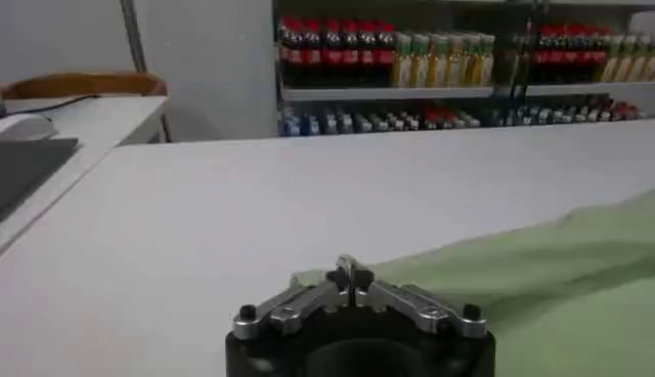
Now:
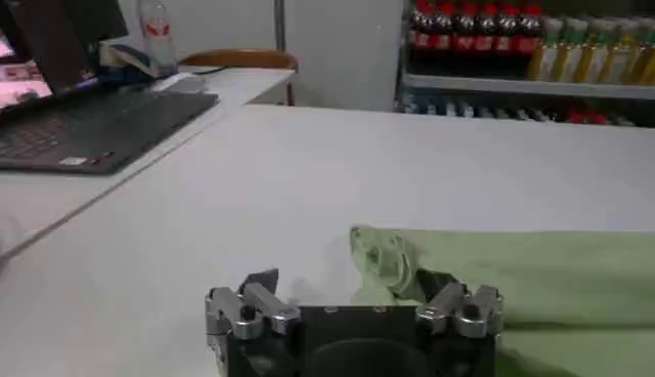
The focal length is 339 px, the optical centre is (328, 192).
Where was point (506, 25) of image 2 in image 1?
[367, 40]
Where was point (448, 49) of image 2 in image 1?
[320, 63]
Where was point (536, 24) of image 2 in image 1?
[391, 38]
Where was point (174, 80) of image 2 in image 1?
[7, 125]
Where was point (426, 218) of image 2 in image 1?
[355, 255]
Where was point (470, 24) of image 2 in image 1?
[336, 39]
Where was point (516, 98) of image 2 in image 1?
[383, 103]
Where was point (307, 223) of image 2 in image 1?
[237, 291]
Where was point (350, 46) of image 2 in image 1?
[220, 62]
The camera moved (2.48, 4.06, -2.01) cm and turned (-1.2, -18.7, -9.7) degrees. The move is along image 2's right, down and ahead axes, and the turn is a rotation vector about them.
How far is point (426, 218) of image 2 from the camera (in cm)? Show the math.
In image 1: (355, 255)
Lens distortion: small
Without the rotation = (355, 255) rotated by (1.2, 18.7, 9.7) degrees = (461, 266)
Parallax in y = 266 − 218 = 48 px
Pixels from centre = 266 − 192 = 74 px
Depth = (focal length × move down − pixels from centre × move ahead) / parallax = (339 × 4.06 − 74 × (-2.01)) / 48 = (1376.34 − (-148.74)) / 48 = 1525.08 / 48 = 31.8 cm
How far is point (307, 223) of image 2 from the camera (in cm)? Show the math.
In image 1: (237, 291)
Lens distortion: small
Without the rotation = (237, 291) rotated by (1.2, 18.7, 9.7) degrees = (335, 273)
Parallax in y = 273 − 223 = 50 px
Pixels from centre = 273 − 192 = 81 px
Depth = (focal length × move down − pixels from centre × move ahead) / parallax = (339 × 4.06 − 81 × (-2.01)) / 50 = (1376.34 − (-162.81)) / 50 = 1539.15 / 50 = 30.8 cm
